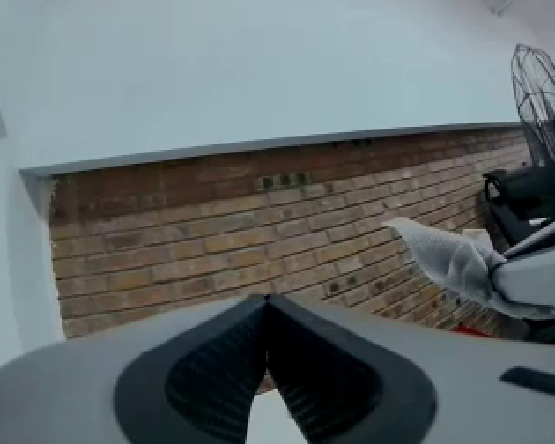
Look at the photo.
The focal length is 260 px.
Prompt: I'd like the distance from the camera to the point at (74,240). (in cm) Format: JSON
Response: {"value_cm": 69.8}

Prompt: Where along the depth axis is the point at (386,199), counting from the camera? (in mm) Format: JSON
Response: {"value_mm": 1087}

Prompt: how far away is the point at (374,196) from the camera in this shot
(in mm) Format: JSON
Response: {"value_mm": 1067}

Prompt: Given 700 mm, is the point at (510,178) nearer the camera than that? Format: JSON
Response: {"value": false}

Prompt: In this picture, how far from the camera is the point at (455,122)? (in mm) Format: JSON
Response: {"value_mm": 1136}

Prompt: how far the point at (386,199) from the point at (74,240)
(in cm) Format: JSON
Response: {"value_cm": 115.5}

